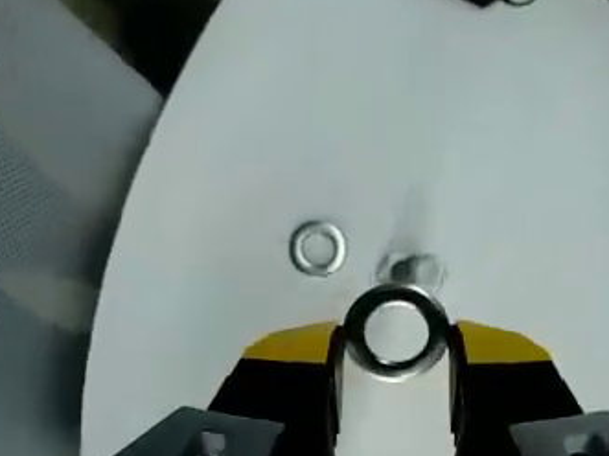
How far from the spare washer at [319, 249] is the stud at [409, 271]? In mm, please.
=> As the crow flies, the stud at [409, 271] to the spare washer at [319, 249] is 77 mm.
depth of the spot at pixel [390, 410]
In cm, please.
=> The distance from the camera to the spot at pixel [390, 410] is 23.4 cm.
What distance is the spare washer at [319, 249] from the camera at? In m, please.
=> The estimated depth of the spare washer at [319, 249] from the camera is 0.253 m.
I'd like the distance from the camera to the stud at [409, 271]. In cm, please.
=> Looking through the camera, the stud at [409, 271] is about 18.9 cm away.
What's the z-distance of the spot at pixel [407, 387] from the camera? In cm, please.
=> The camera sees the spot at pixel [407, 387] at a depth of 23.5 cm.
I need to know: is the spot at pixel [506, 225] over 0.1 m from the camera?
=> yes
